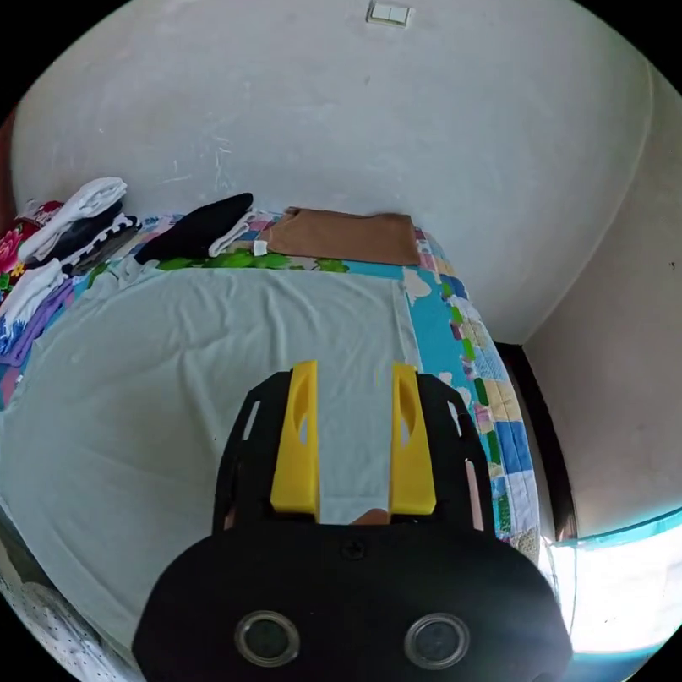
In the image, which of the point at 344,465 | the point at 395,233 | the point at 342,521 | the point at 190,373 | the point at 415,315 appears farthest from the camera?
the point at 395,233

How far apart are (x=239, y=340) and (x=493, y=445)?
1.576 ft

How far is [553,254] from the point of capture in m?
0.921

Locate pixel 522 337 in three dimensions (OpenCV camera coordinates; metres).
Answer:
(1.293, -0.055, 1.400)

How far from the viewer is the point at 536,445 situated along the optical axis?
116.1cm

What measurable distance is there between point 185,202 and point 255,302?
87.9cm

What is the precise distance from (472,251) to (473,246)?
2.7cm

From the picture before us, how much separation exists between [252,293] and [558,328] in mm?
1739

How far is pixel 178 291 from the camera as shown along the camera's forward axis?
518 mm

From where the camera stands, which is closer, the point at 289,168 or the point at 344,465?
the point at 344,465

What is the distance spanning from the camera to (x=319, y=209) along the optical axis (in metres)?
0.934

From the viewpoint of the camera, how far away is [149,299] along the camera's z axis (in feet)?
1.644

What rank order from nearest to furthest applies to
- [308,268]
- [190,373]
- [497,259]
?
[190,373]
[308,268]
[497,259]

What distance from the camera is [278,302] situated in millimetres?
496

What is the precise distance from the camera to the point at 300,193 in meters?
0.885

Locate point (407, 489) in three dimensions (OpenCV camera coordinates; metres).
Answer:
(0.019, 0.043, 0.058)

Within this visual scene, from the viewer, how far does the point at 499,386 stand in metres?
0.399

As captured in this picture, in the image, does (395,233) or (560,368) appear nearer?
(395,233)

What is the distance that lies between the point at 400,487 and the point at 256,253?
0.718 meters

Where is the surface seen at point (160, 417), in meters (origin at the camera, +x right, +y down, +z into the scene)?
(-0.294, 0.115, 0.309)

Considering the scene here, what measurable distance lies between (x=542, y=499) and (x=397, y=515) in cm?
177.3

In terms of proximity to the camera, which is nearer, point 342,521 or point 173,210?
point 342,521

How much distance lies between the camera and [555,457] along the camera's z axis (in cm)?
101.9
